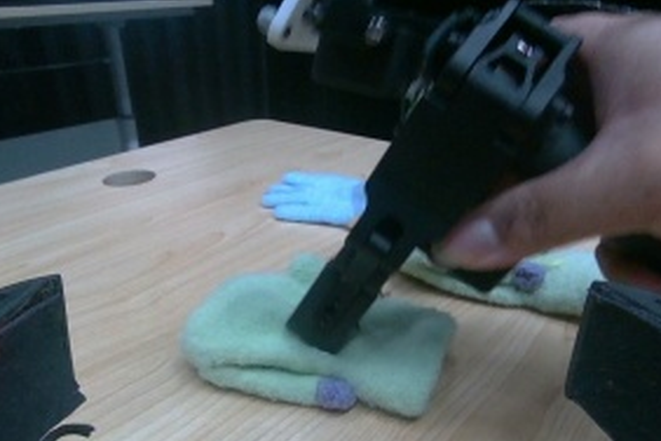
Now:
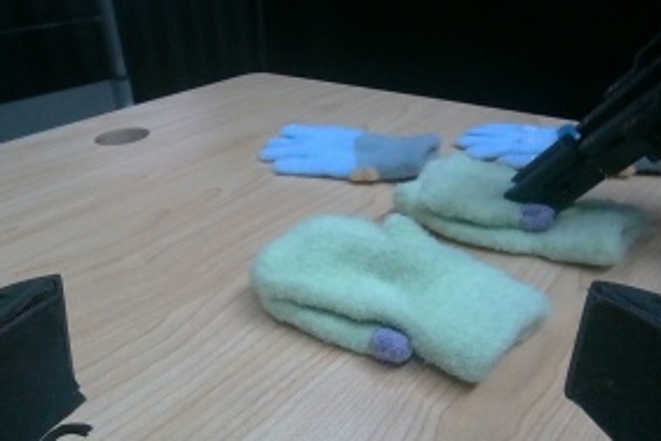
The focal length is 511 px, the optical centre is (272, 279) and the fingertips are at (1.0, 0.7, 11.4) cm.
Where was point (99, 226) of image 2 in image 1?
[105, 266]
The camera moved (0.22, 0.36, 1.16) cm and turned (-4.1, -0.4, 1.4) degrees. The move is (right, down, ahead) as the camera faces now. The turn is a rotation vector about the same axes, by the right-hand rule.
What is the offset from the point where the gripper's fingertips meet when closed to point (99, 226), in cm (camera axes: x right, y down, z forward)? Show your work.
In image 1: (105, 266)
Lens distortion: small
With the camera's turn undone = (105, 266) rotated by (4.1, 0.4, -1.4) degrees = (108, 233)
Shift in x = 108 - 99 = 9 px, too small to triangulate
Depth ≈ 31.6 cm
Right of the camera = (x - centre x) * depth / focal length = (99 - 272) * 31.6 / 511 = -10.7 cm
Down from the camera = (y - centre y) * depth / focal length = (226 - 279) * 31.6 / 511 = -3.3 cm
From the fingertips = (right, down, depth) - fingertips = (-10.7, -3.3, 31.6) - (1.0, 0.7, 11.4) = (-11.7, -4.0, 20.2) cm
If I closed now, would that point be between the fingertips? no
